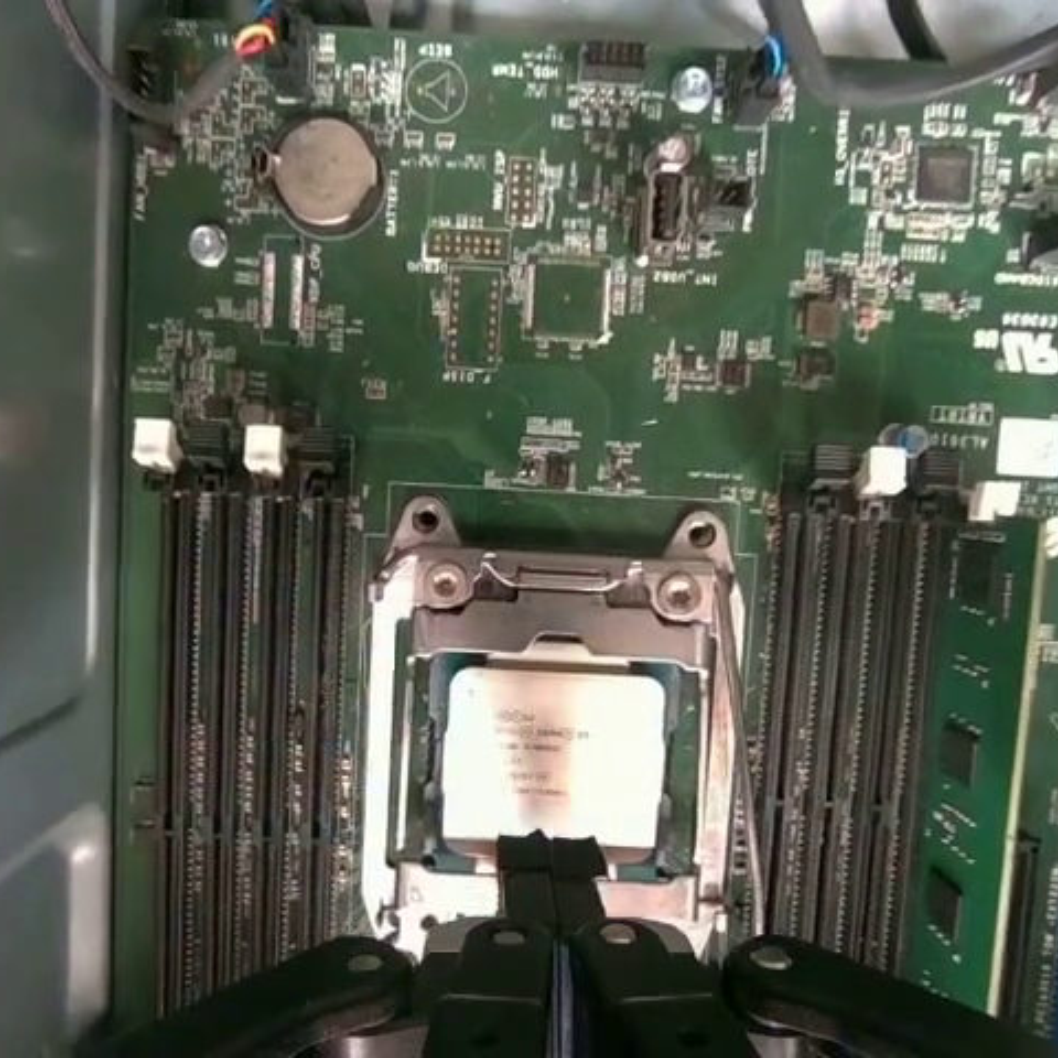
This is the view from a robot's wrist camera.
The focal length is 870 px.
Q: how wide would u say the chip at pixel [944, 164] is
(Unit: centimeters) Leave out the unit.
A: 1.2
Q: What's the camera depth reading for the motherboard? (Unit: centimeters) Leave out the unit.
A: 18.1
